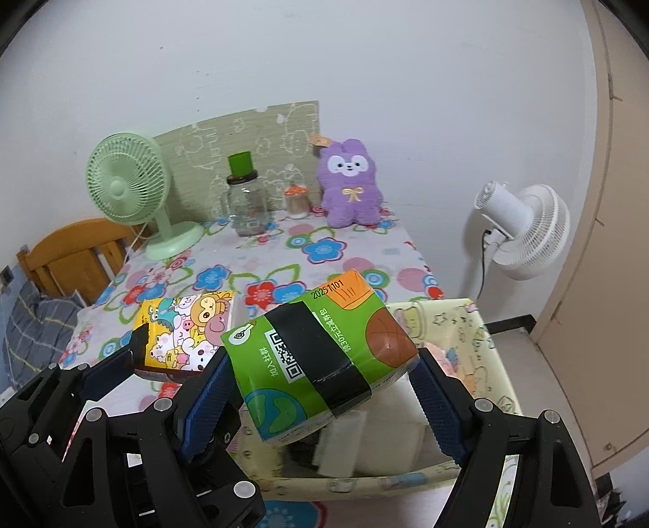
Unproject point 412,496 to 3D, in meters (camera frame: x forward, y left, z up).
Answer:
(0.155, -0.080, -0.204)

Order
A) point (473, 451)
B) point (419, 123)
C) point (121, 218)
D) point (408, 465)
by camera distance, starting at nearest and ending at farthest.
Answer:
point (473, 451) < point (408, 465) < point (121, 218) < point (419, 123)

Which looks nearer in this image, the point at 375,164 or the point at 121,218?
the point at 121,218

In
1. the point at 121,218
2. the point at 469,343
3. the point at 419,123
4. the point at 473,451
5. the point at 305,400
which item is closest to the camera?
the point at 473,451

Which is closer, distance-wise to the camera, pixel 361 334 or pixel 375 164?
pixel 361 334

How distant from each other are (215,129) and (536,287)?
4.573 ft

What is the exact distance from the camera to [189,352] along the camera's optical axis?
116 mm

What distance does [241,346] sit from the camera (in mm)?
101

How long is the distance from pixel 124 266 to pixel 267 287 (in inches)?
17.88

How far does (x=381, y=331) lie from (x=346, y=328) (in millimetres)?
15

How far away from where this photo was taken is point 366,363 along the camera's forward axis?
9.6 centimetres

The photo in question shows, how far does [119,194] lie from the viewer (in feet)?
1.321

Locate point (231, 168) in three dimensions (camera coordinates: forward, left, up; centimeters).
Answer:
(51.4, 19.7, 20.6)

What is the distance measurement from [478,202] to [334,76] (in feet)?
1.603

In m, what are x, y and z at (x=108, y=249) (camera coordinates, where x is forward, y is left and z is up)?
(0.682, 0.748, 0.066)

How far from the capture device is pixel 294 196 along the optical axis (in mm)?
599

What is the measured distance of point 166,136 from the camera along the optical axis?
1.827 feet

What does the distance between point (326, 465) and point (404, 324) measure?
144 millimetres

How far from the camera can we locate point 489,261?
644 mm

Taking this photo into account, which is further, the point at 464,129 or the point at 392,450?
the point at 464,129

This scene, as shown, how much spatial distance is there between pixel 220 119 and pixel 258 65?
6.64 inches

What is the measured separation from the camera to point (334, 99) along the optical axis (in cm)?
55.4

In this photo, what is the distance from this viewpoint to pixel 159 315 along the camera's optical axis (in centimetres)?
13.1
